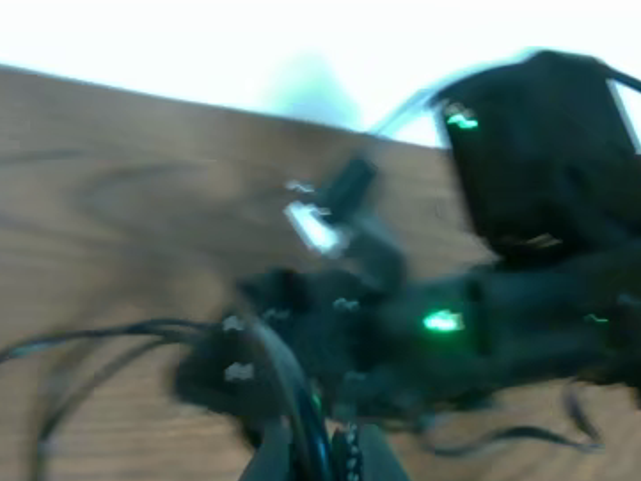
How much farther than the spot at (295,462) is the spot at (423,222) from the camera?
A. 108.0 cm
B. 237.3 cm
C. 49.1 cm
C.

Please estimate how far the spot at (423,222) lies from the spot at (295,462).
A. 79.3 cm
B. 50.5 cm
B.

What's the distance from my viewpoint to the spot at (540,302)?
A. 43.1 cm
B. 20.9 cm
B.

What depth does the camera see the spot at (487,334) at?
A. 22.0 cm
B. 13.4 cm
A.

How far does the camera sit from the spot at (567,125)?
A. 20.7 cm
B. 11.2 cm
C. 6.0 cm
A.

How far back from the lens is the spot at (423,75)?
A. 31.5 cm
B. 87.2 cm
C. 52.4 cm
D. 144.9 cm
C.

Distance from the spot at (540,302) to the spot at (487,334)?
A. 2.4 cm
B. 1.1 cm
A.

